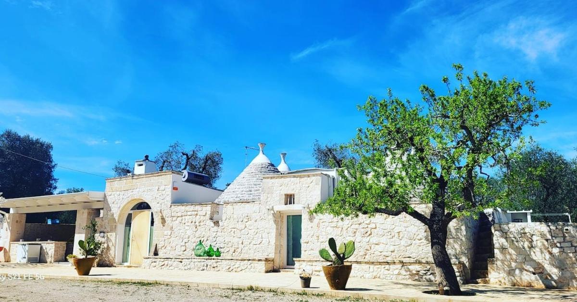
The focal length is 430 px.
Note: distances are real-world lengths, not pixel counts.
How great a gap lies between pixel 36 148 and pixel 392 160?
40.0 m

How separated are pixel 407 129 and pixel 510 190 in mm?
2511

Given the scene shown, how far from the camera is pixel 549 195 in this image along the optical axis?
24.9m

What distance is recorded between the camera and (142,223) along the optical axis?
1852 centimetres

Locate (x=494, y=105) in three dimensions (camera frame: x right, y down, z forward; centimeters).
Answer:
(445, -98, 922)

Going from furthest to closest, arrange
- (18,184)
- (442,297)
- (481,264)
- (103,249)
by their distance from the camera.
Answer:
(18,184) → (103,249) → (481,264) → (442,297)

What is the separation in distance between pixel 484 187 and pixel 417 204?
13.6 ft

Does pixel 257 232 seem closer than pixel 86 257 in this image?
No

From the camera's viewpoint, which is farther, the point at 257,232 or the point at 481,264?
the point at 257,232

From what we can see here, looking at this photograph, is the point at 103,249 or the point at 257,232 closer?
the point at 257,232

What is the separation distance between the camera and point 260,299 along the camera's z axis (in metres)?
8.67

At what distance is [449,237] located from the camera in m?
12.3

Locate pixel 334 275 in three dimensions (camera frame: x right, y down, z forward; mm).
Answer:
(1058, 2864, 9820)

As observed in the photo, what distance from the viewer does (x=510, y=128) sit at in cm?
981

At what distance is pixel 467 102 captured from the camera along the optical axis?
374 inches

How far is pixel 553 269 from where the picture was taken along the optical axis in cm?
1049

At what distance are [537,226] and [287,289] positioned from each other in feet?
21.4

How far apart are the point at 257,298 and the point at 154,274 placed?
6020 mm

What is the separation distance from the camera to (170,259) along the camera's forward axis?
52.5 ft

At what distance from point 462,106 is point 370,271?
5606mm

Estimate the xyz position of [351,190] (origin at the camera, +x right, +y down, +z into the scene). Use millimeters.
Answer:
(1595, 988, 10750)

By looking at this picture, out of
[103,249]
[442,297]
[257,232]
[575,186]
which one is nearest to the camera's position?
[442,297]

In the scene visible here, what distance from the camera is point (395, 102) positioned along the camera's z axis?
10.5 metres
